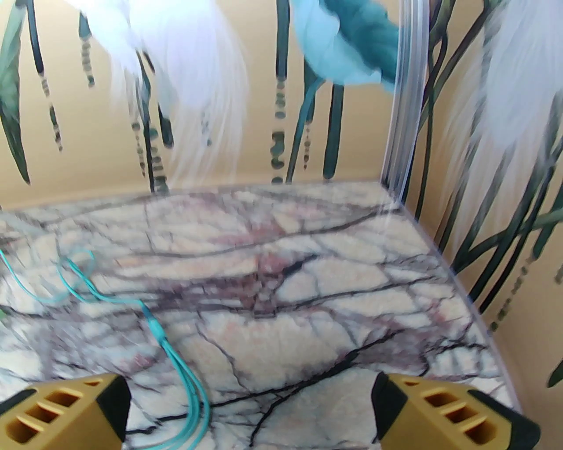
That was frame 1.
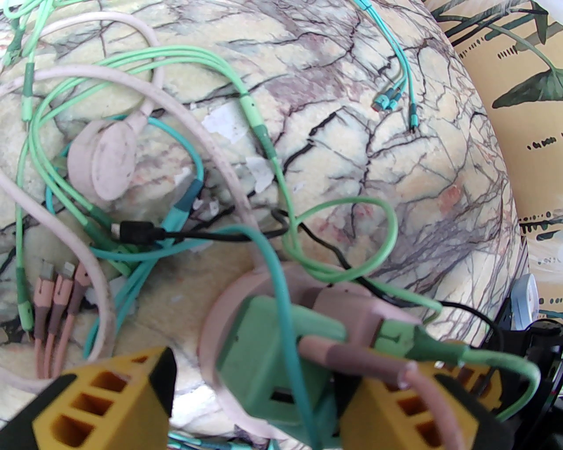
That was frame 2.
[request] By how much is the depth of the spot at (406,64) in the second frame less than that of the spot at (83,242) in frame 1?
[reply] 7.8 cm
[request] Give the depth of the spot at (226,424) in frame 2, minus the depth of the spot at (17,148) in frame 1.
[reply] -24.2 cm
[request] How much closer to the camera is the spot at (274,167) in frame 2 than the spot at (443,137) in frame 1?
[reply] 17.1 cm
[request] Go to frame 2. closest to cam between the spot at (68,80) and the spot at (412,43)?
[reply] The spot at (68,80)
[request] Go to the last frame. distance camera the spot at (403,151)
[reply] 23.1 cm
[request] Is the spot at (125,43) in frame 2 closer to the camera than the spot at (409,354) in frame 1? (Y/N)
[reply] Y
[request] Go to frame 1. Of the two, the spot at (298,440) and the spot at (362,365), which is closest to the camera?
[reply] The spot at (298,440)
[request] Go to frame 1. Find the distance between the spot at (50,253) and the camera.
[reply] 32.4 cm
